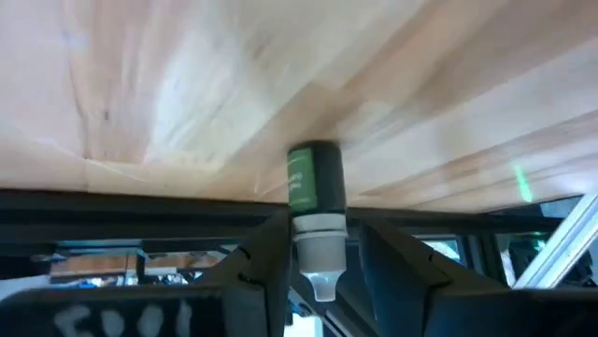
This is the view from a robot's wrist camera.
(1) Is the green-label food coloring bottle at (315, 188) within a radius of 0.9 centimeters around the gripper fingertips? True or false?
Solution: false
